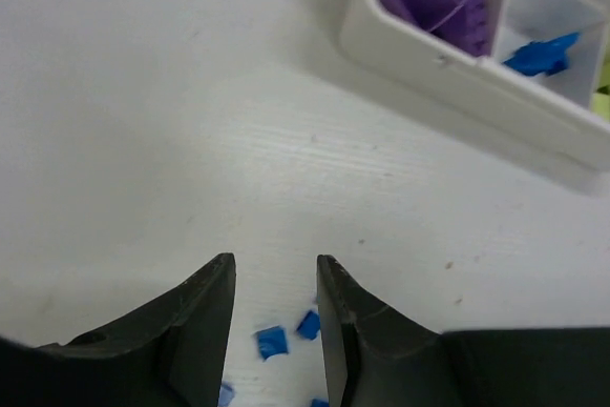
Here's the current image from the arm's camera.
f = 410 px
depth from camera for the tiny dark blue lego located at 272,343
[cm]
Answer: 24 centimeters
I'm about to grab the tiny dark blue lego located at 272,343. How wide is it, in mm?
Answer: 17 millimeters
